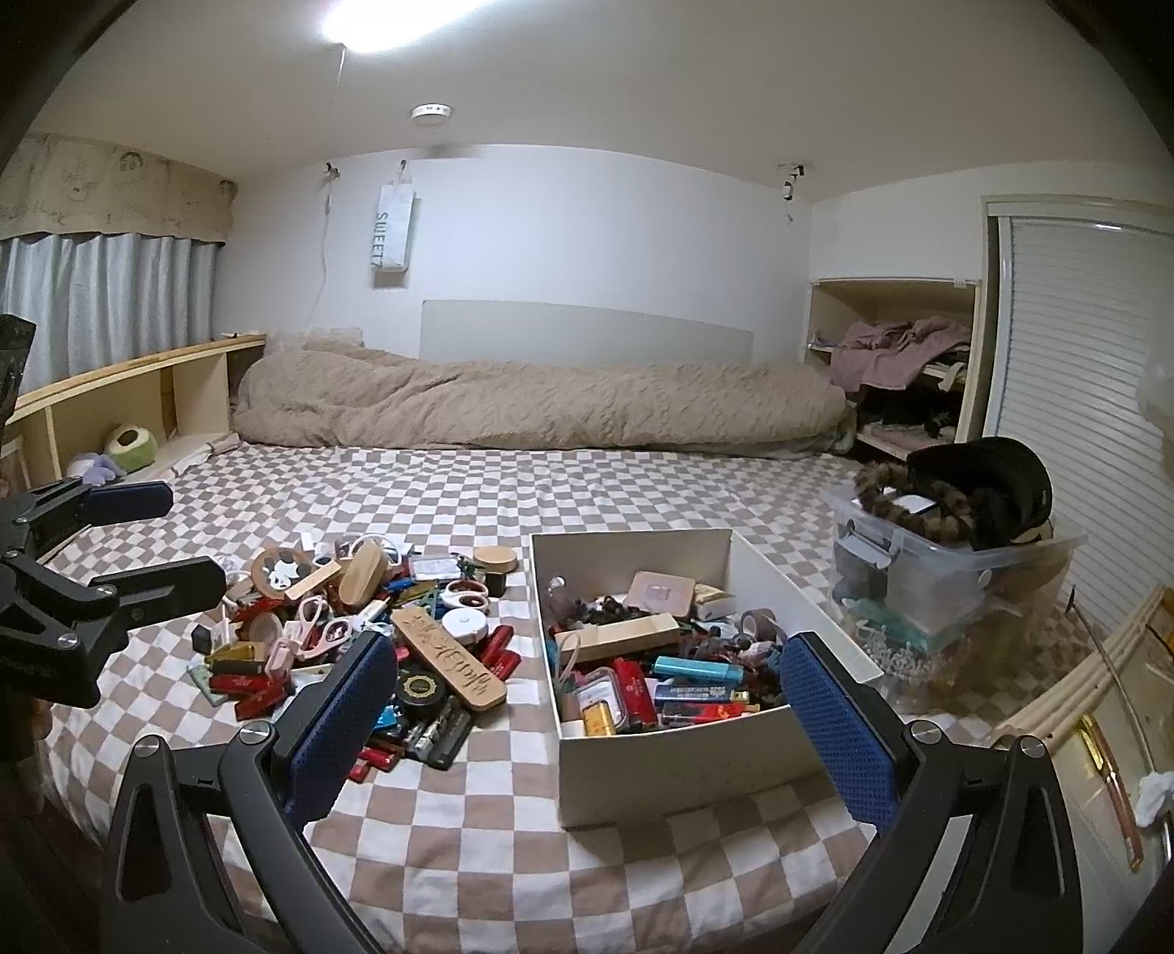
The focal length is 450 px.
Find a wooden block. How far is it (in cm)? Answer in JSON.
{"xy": [620, 637], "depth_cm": 43.1}
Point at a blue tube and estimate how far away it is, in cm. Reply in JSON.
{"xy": [693, 670], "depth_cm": 37.9}
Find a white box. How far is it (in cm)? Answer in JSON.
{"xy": [682, 764], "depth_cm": 26.9}
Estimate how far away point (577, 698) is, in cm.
36.1
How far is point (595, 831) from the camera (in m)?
0.277
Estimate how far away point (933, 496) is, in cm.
41.5
